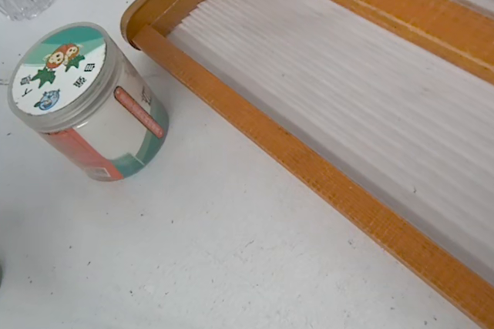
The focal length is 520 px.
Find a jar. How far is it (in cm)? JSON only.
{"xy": [82, 96], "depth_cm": 35.4}
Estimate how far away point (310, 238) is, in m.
0.349
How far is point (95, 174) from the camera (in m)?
0.416
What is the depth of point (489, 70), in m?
0.189
